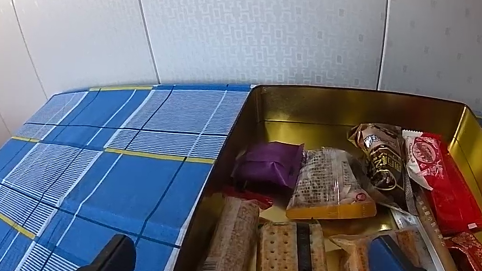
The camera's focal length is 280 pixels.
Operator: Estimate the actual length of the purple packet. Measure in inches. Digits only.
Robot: 2.4
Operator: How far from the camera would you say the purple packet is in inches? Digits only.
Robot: 9.7
